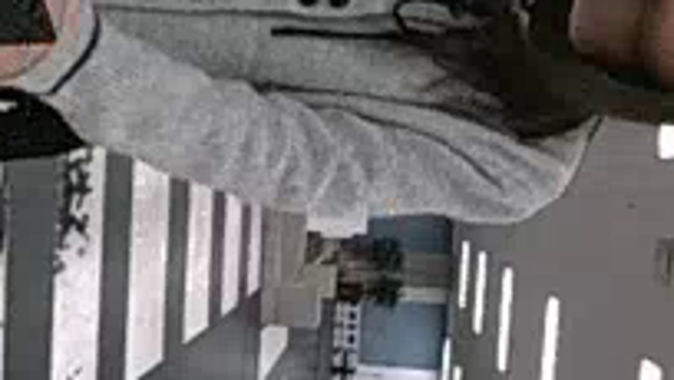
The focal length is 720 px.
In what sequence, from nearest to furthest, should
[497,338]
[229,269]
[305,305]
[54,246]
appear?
[54,246] < [229,269] < [305,305] < [497,338]

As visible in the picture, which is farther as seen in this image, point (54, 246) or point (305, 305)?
point (305, 305)

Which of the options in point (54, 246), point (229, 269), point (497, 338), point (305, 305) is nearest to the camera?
point (54, 246)

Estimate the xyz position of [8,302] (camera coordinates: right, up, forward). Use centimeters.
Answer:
(-102.0, -34.9, 215.6)

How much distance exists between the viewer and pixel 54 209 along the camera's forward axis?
242.8 centimetres

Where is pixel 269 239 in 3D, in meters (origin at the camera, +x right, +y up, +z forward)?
(-0.651, -0.474, 6.765)

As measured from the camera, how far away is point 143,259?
3.373 m

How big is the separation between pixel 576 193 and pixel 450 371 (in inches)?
318.80

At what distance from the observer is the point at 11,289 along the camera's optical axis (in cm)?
216.9

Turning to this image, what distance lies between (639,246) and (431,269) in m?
10.607

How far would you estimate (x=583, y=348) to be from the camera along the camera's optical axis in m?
5.451

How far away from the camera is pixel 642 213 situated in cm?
449.8

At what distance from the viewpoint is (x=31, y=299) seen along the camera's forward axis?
7.531 feet

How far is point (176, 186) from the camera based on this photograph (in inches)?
151.09

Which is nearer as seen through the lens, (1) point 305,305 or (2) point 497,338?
(1) point 305,305

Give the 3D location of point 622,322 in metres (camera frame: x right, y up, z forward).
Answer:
(1.839, -0.860, 4.677)

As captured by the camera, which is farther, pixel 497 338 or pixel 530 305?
pixel 497 338

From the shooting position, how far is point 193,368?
14.236ft

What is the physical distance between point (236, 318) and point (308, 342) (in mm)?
5986

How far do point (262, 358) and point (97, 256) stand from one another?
4378mm

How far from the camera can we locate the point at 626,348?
454.4 centimetres

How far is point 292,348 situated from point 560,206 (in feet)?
14.622

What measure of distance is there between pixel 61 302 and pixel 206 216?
6.622 feet
